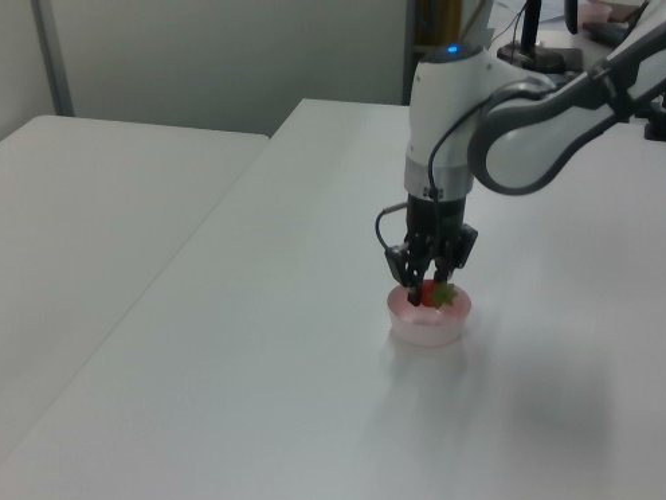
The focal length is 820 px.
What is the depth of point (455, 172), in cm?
99.8
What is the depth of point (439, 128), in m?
0.964
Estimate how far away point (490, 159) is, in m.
0.882
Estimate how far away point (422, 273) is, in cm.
111.3
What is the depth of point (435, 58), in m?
0.937
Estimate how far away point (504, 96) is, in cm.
91.7
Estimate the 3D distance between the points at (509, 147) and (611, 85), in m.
0.112
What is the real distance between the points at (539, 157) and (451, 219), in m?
0.192
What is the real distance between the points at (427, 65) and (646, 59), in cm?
23.3
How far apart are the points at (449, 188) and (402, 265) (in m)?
0.126
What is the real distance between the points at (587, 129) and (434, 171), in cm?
19.5
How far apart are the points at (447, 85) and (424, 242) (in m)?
0.224
